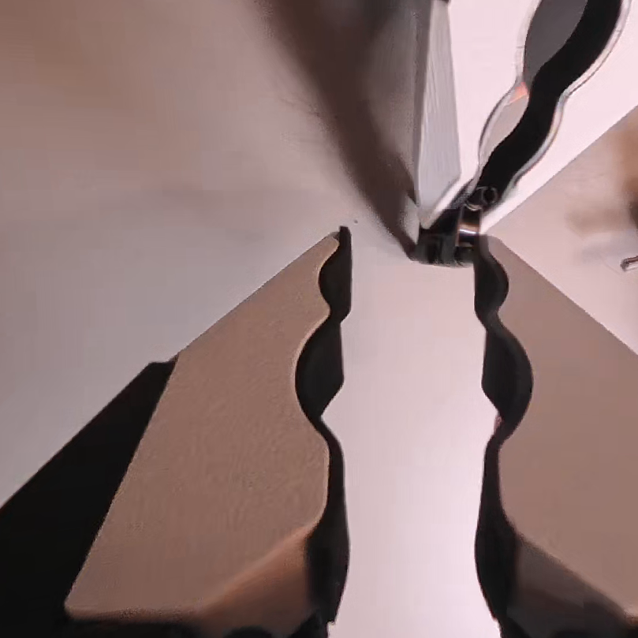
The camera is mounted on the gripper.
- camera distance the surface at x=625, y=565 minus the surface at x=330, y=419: -136 mm.
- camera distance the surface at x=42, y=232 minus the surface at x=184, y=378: 81 mm.
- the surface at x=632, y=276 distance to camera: 217 mm.
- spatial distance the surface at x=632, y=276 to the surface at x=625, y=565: 180 mm.
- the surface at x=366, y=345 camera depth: 199 mm.
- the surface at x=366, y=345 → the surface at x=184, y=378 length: 108 mm.
